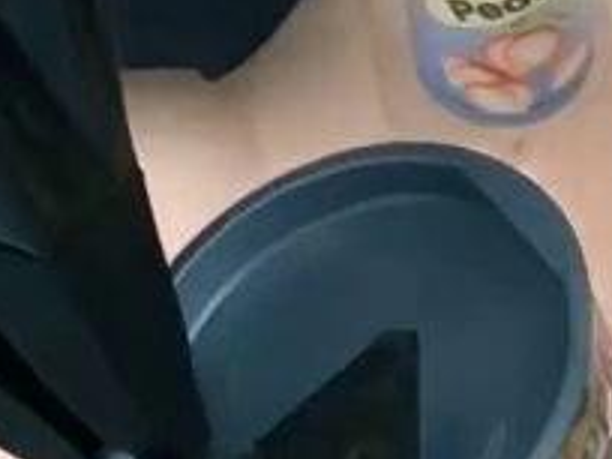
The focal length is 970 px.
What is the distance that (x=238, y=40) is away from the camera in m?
0.344

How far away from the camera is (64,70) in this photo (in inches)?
4.66

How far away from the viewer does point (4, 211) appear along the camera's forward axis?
0.346ft

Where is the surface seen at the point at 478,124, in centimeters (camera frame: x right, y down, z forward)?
(6.4, -3.9, 35.3)

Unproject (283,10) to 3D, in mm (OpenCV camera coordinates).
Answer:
(-7, -77, 345)

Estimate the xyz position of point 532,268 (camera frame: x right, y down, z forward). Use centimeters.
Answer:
(2.8, 0.5, 11.6)

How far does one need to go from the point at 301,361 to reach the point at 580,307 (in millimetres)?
39

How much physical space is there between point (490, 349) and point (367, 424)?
1.48 inches

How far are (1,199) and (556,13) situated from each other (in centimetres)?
22.6

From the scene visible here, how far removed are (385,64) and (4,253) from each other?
0.279m

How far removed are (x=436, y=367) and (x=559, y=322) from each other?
0.054ft

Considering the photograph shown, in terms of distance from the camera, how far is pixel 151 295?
0.125 meters

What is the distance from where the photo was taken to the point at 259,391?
0.131 m

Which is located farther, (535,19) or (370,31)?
(370,31)

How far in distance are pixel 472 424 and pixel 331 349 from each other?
0.025m

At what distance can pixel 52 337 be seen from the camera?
0.113 meters

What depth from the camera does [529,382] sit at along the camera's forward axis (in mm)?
109

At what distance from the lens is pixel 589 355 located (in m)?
0.104

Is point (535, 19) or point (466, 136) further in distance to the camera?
point (466, 136)

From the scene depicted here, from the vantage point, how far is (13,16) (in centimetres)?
11.5
